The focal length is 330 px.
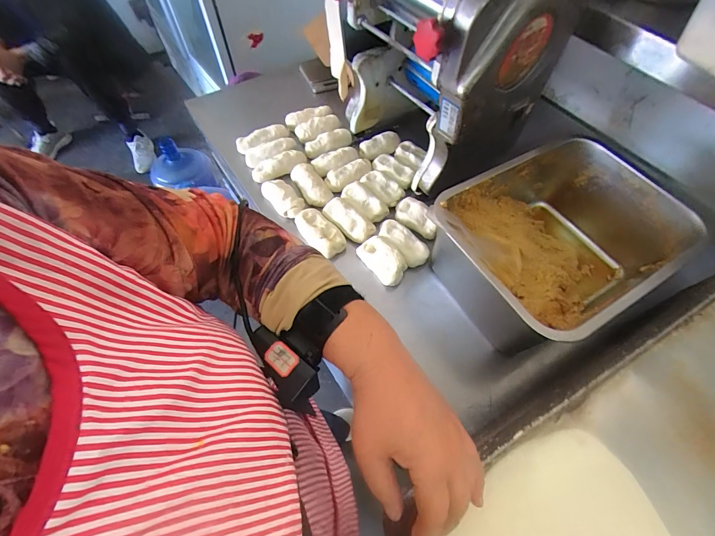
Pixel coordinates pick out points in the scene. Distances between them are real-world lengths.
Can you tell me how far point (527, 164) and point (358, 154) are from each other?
330mm

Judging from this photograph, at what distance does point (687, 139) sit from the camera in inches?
28.59

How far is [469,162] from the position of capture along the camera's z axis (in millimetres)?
620

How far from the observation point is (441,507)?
22.5cm

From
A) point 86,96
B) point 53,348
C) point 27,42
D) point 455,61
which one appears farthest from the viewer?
point 86,96

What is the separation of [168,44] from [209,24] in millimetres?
925

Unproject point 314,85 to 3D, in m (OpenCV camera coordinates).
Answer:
(-0.118, -0.498, 0.905)

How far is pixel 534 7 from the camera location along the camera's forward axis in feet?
1.36

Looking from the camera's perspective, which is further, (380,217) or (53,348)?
(380,217)

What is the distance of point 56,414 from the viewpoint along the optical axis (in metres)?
0.14

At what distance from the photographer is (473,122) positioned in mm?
507

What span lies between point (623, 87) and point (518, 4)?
1.777 feet

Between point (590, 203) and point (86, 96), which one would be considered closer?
point (590, 203)

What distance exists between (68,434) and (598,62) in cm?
110.5

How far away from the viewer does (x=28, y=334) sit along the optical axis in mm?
154

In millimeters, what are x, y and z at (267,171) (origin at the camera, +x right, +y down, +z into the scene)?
(-189, -202, 696)

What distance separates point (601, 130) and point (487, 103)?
541mm

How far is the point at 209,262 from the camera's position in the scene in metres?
0.28

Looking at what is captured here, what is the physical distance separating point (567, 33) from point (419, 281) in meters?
0.45

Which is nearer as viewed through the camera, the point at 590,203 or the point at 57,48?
the point at 590,203

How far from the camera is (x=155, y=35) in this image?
1.92 meters

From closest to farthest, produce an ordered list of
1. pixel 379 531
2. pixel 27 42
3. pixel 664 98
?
1. pixel 664 98
2. pixel 379 531
3. pixel 27 42

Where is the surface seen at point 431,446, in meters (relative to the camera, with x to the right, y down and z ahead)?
(0.052, 0.126, 0.234)
